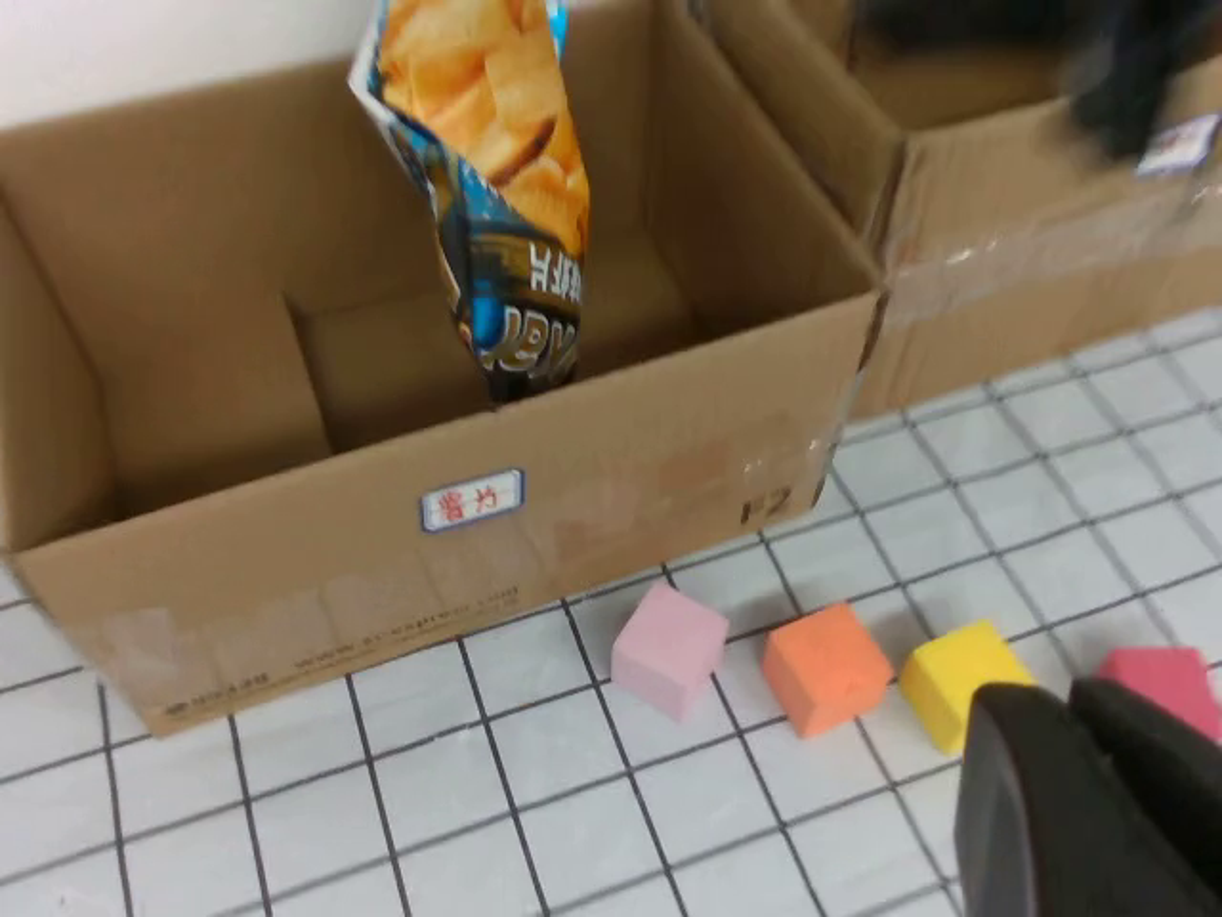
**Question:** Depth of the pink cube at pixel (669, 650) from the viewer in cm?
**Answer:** Approx. 46.5 cm

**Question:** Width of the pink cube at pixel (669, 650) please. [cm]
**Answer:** Approx. 3.9 cm

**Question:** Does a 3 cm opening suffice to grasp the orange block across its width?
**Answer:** No

